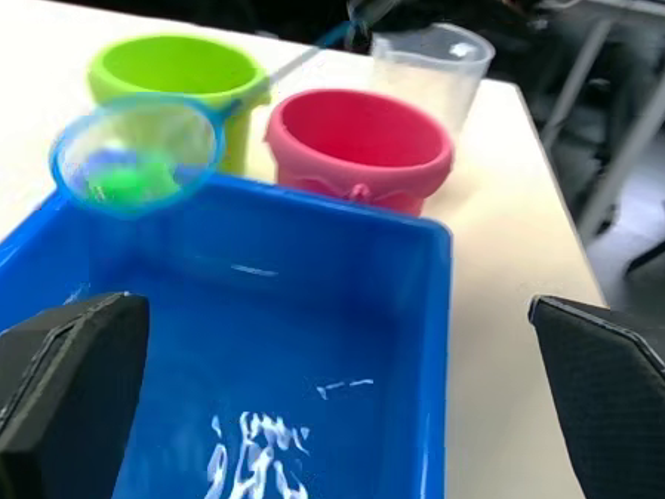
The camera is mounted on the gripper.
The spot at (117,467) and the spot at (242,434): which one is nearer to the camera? the spot at (117,467)
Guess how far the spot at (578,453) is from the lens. approx. 3.2 inches
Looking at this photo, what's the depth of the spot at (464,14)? approx. 10.3 inches
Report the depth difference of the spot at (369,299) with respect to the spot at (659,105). approx. -33.0 inches
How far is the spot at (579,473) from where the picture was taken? approx. 3.2 inches
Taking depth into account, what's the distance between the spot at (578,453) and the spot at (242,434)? approx. 7.2 inches
